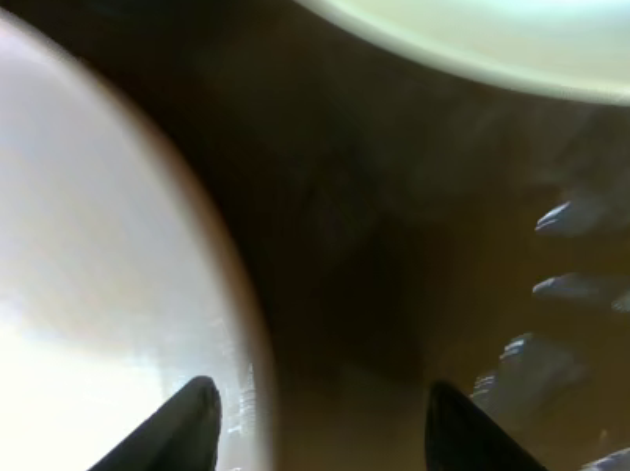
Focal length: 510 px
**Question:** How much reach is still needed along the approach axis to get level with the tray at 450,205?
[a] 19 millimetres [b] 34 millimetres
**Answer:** a

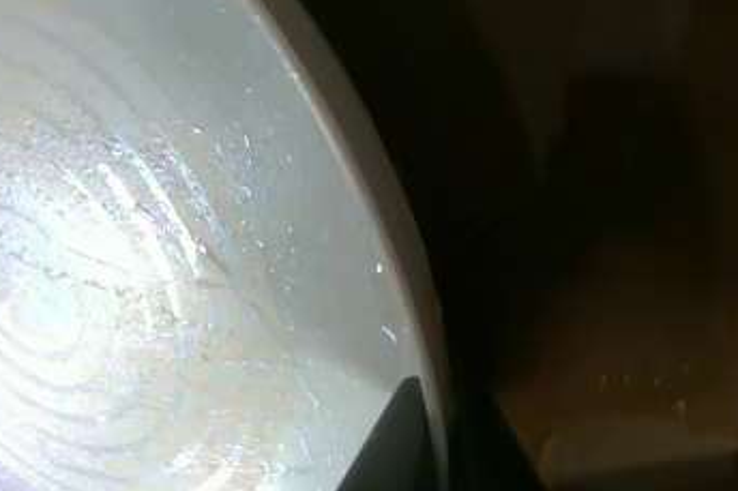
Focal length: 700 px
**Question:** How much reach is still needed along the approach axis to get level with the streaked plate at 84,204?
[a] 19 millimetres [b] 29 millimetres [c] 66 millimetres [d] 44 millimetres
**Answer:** b

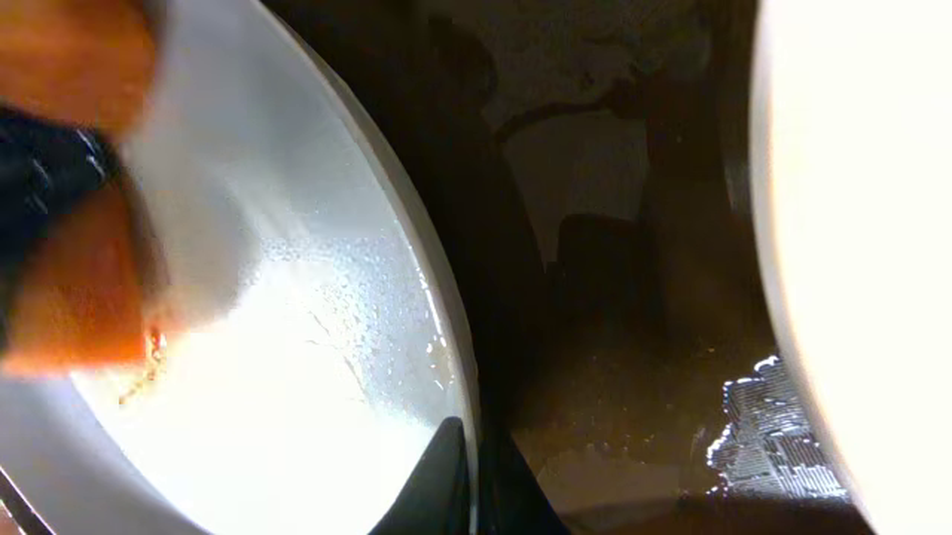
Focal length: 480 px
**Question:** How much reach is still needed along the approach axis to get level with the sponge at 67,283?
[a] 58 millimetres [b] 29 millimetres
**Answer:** b

